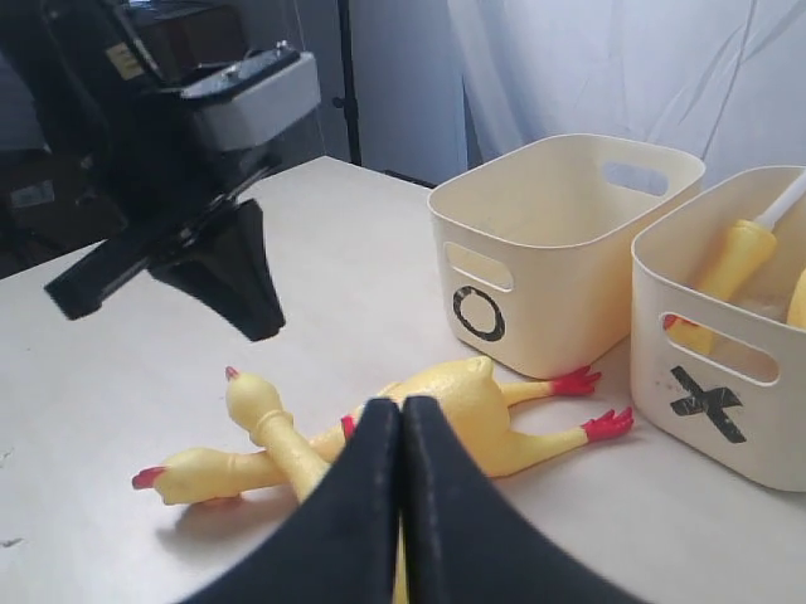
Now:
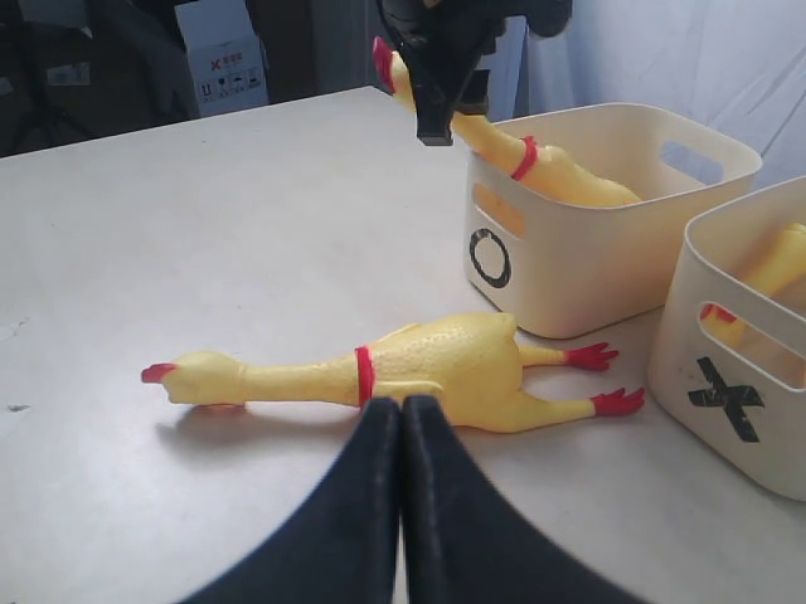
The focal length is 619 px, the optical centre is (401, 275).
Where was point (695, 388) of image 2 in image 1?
[676, 398]
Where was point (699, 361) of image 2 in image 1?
[673, 371]
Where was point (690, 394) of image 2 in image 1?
[673, 405]
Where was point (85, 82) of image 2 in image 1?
[50, 198]
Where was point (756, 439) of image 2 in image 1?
[743, 439]
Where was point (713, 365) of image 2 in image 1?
[686, 373]
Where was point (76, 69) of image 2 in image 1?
[39, 188]
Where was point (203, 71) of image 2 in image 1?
hidden
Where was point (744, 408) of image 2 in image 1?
[725, 410]
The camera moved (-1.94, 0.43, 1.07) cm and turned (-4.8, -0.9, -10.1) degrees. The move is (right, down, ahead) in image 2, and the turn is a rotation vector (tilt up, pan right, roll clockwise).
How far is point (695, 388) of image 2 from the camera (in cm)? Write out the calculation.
Same point in image 1: (676, 398)
Lens distortion: small
With the camera's turn undone = (676, 398) rotated by (4.8, 0.9, 10.1) degrees = (662, 392)
Parallax in x = 662 - 695 = -33 px
Pixels from centre = 662 - 401 = 261 px
Depth = (focal length · move right - pixels from centre · move ahead) / parallax = (619 · (-1.94) - 261 · 1.07) / (-33) = (-1200.86 - 279.27) / (-33) = -1480.13 / (-33) = 44.9 cm
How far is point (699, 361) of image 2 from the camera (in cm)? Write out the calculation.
Same point in image 1: (673, 371)
Lens distortion: small
With the camera's turn undone = (673, 371) rotated by (4.8, 0.9, 10.1) degrees = (665, 366)
Parallax in x = 665 - 699 = -34 px
Pixels from centre = 665 - 401 = 264 px
Depth = (focal length · move right - pixels from centre · move ahead) / parallax = (619 · (-1.94) - 264 · 1.07) / (-34) = (-1200.86 - 282.48) / (-34) = -1483.34 / (-34) = 43.6 cm
